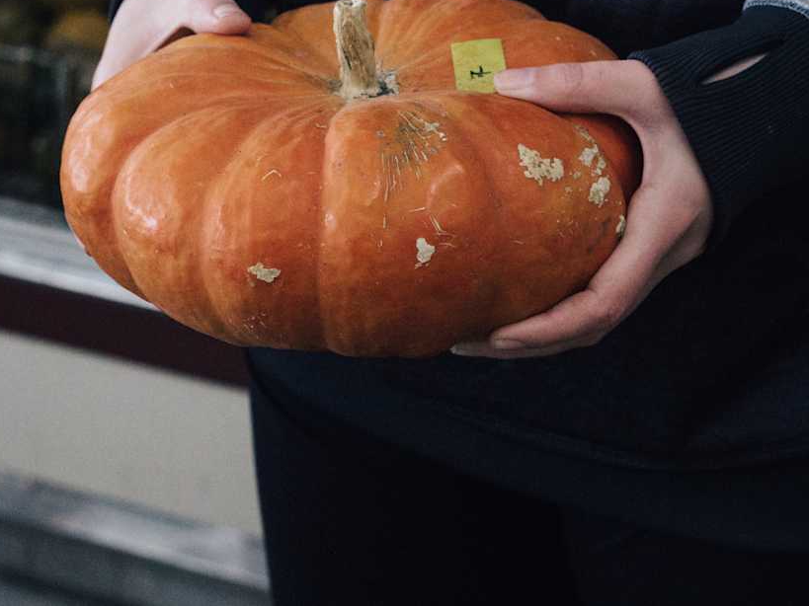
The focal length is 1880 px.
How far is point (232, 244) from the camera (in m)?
0.87
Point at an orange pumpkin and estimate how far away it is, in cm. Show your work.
Location: (349, 179)
Edge pixels: (60, 184), (637, 169)
Apparent span = √((637 - 60)² + (184 - 169)²) = 577 px
True span ≈ 27.0 cm
Distance = focal length × true span / apparent span = 1880 × 27.0 / 577 = 88.0 cm
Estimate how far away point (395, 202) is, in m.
0.85
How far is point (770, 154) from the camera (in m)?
0.86
